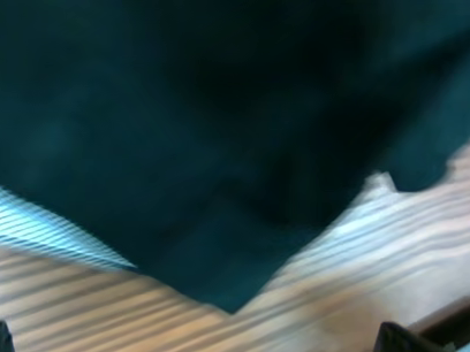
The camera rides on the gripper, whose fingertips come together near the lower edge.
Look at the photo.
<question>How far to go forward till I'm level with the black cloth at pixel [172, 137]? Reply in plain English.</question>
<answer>Approximately 6.4cm.</answer>
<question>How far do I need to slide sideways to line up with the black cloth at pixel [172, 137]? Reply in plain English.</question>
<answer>Something like 0.8cm to the left.</answer>
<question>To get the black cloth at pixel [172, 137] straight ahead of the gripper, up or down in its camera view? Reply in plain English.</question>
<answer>Up in the wrist-cam view.</answer>
